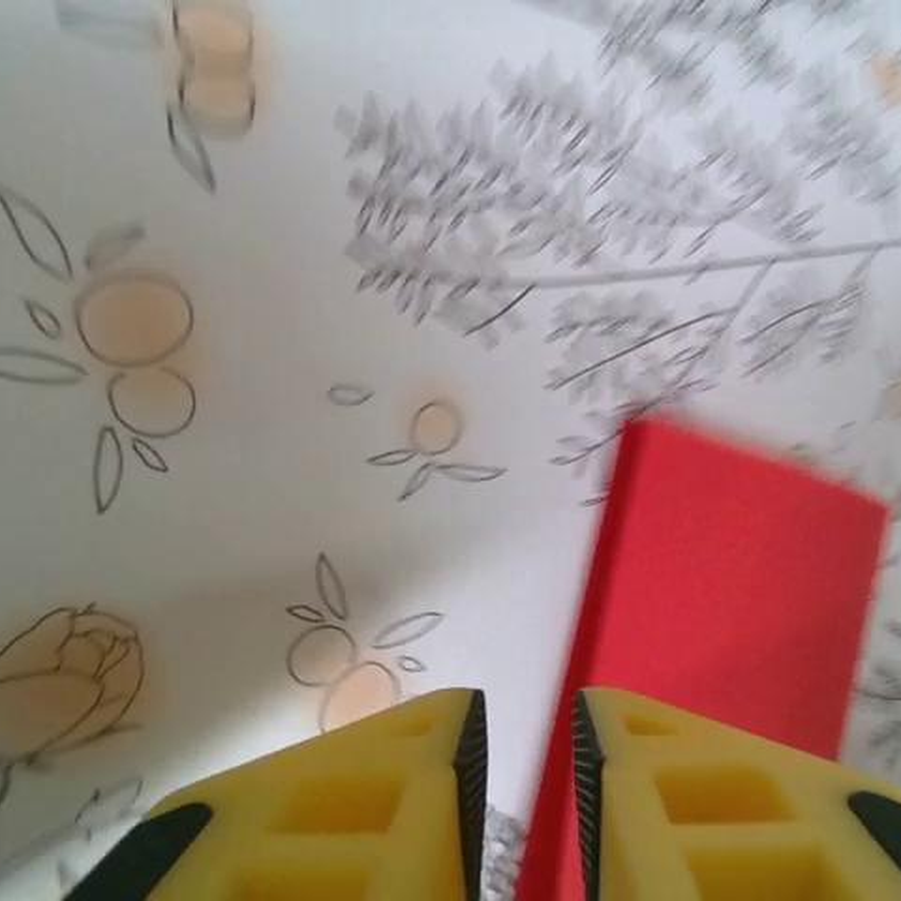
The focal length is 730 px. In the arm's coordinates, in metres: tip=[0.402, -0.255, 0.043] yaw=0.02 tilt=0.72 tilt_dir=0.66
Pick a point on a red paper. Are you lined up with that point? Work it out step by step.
Red paper: pixel (733, 567)
Where the gripper would land if lowered vertically: (435, 665)
Error right in the picture ≈ 0.065 m
Error up in the picture ≈ 0.008 m
Picture right, in the arm's axes = (cos(yaw), sin(yaw)) = (cos(0.02), sin(0.02)) = (1.000, 0.020)
Picture up, in the arm's axes = (-sin(yaw), cos(yaw)) = (-0.020, 1.000)
Move = error right × picture right + error up × picture up = 0.065 × (1.000, 0.020) + 0.008 × (-0.020, 1.000) = (0.065, 0.009) m
Target = tip + move = (0.402, -0.255) + (0.065, 0.009) = (0.467, -0.246) m
Distance to move = √(0.065² + 0.009²) = 0.066 m
Lined up (within 0.02 m)? 0.066 ≥ 0.02, so no
